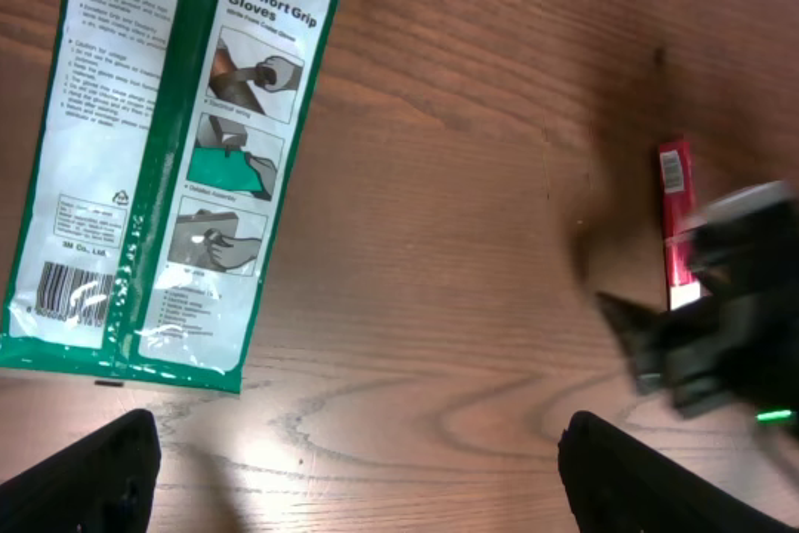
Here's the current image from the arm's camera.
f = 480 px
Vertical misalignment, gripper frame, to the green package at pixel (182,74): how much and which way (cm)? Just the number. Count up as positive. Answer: +5.2
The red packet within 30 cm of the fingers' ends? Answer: nope
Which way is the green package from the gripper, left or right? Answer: left
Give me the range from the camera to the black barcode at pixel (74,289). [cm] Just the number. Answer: 26.5
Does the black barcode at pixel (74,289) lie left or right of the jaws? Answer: left
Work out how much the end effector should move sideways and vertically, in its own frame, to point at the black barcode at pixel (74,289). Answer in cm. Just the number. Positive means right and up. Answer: -15.6, -5.5
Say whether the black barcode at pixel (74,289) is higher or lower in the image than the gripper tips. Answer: higher
